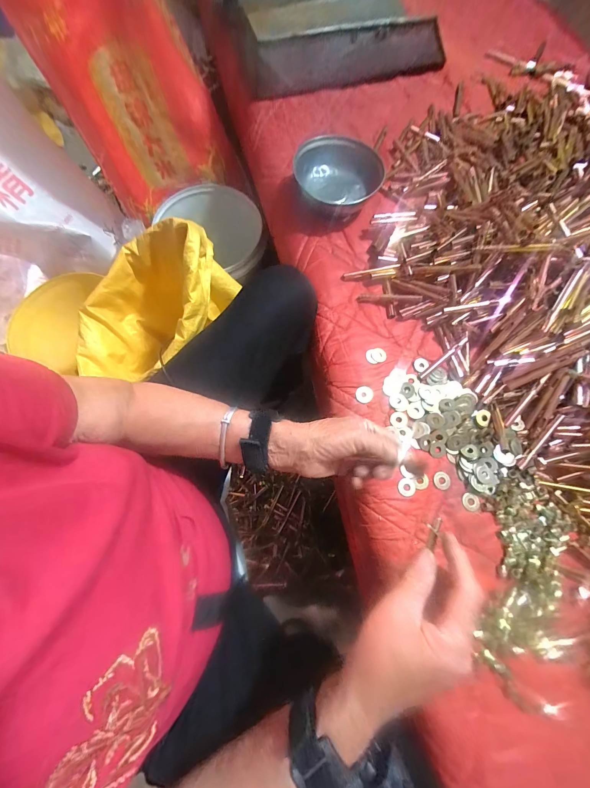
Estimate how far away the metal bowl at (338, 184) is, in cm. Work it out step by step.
Edges: (292, 175), (385, 175)
True span ≈ 15.0 cm
Span in pixels = 385 - 292 = 93 px
Focal length ≈ 300 px
Depth = focal length · true span / span in pixels = 300 · 15.0 / 93 = 48.4 cm
